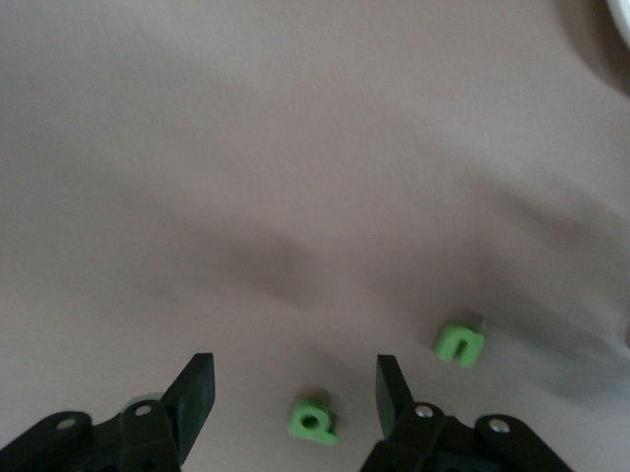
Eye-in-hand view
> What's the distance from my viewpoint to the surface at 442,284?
~23.0 cm
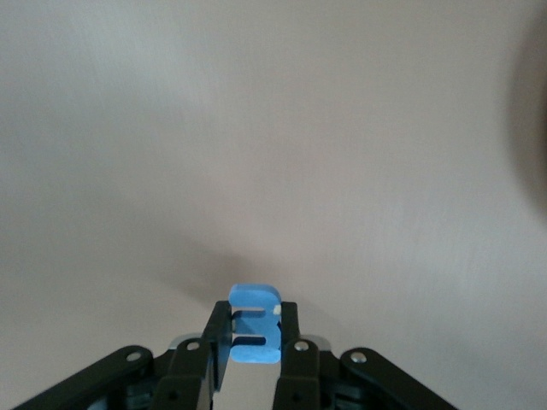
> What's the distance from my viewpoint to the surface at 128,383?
~10.2 cm
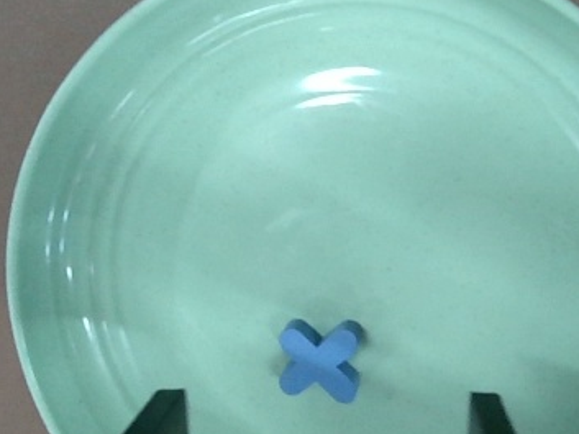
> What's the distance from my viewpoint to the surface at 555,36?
~15.0 cm
